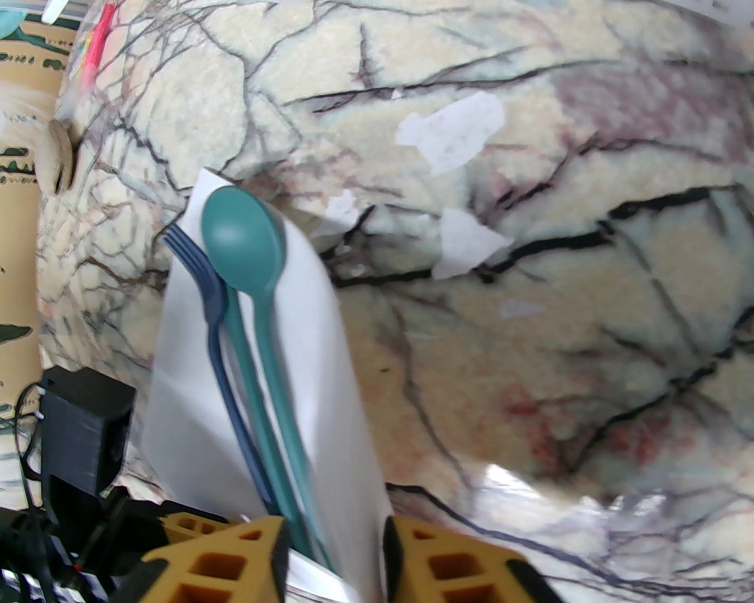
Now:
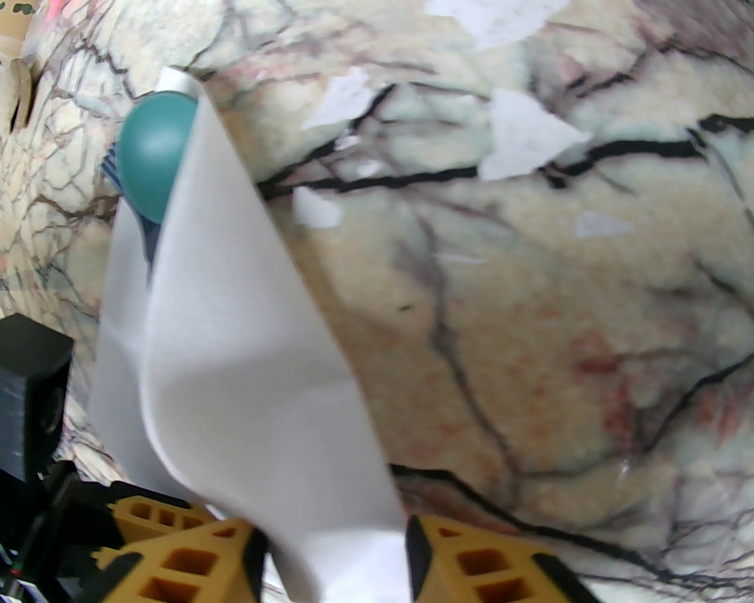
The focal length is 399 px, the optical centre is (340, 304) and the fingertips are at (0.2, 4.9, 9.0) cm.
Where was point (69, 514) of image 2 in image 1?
[125, 525]
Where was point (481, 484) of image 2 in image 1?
[446, 497]
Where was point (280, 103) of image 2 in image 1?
[295, 214]
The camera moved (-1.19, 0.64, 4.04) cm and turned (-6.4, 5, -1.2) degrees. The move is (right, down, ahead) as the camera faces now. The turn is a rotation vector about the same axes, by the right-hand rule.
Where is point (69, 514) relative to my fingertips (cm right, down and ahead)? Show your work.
In image 1: (125, 525)
Lens distortion: small
With the camera's turn undone = (125, 525) rotated by (6.4, -5, 1.2) degrees = (87, 475)
Disparity in y = 475 − 514 = -39 px
Pixels from centre = 475 − 304 = 171 px
Depth = (focal length × move down − pixels from centre × move ahead) ÷ disparity = (399 × 0.64 − 171 × 4.04) ÷ (-39) = (255.36 − 690.84) ÷ (-39) = -435.48 ÷ (-39) = 11.2 cm
Right of the camera ≈ -11.1 cm
Down from the camera ≈ 8.6 cm
From the fingertips = (right, down, depth) − fingertips = (-11.1, 8.6, 11.2) − (0.2, 4.9, 9.0) = (-11.3, 3.7, 2.2) cm
Between the fingers? no
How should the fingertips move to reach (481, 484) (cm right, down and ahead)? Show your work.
In image 1: (446, 497)
Lens distortion: small
With the camera's turn undone = (446, 497) rotated by (6.4, -5, 1.2) degrees = (402, 443)
Disparity in x = 402 − 481 = -79 px
Pixels from centre = 402 − 340 = 62 px
Depth = (focal length × move right − pixels from centre × move ahead) ÷ disparity = (399 × (-1.19) − 62 × 4.04) ÷ (-79) = (-474.81 − 250.48) ÷ (-79) = -725.29 ÷ (-79) = 9.2 cm
Right of the camera ≈ 3.7 cm
Down from the camera ≈ 4.8 cm
From the fingertips = (right, down, depth) − fingertips = (3.7, 4.8, 9.2) − (0.2, 4.9, 9.0) = (3.5, -0.1, 0.2) cm
Between the fingers? maybe
